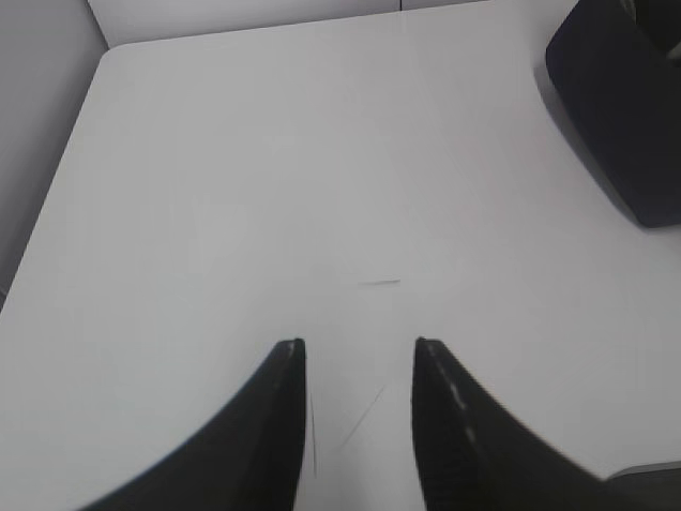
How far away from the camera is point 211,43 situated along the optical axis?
60.7 cm

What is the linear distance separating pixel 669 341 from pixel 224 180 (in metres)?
0.359

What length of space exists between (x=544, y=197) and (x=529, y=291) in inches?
3.48

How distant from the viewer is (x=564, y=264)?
0.382 m

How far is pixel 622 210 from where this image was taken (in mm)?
403

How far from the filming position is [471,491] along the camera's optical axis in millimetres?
71

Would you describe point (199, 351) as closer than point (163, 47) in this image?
Yes

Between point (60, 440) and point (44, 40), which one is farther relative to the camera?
point (44, 40)

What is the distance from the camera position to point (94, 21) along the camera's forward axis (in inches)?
24.87

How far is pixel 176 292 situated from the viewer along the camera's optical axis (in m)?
0.401

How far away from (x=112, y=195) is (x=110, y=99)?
0.151m

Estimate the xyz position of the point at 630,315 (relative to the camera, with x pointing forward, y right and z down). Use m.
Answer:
(0.352, 0.191, 0.039)

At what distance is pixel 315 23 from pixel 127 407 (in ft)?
1.526

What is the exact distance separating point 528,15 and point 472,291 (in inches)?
14.19

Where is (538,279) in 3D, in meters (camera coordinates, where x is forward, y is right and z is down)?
(0.377, 0.141, 0.017)

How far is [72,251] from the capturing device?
1.415 feet

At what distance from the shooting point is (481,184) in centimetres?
43.0

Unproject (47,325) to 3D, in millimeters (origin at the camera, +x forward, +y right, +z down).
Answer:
(390, -214, 51)

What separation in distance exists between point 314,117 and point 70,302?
10.56 inches

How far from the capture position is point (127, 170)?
0.486m

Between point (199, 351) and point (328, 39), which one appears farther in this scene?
point (328, 39)
